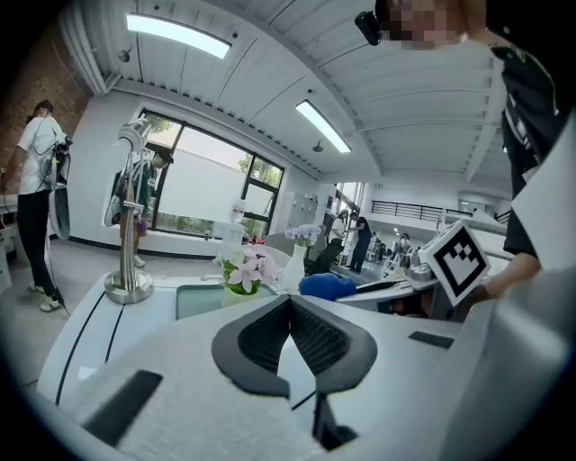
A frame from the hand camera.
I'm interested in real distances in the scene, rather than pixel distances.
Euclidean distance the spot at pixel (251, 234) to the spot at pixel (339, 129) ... 3.09 m
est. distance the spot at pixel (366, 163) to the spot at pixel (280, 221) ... 2.52 m
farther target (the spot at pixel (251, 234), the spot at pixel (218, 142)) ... The spot at pixel (251, 234)
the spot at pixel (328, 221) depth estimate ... 4.38 m
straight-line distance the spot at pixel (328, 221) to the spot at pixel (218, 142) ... 3.79 m
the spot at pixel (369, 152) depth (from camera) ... 2.10 m
